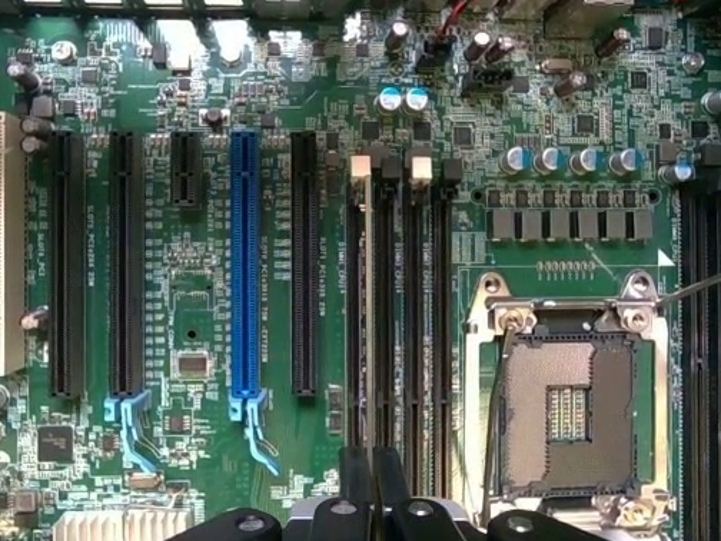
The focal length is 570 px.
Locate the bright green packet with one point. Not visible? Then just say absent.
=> absent
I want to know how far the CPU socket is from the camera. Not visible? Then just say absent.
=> Roughly 21.0 cm from the viewpoint.
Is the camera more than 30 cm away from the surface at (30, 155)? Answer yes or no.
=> No
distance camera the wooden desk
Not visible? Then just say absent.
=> absent
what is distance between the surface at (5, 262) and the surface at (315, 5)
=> That's roughly 13.5 cm.
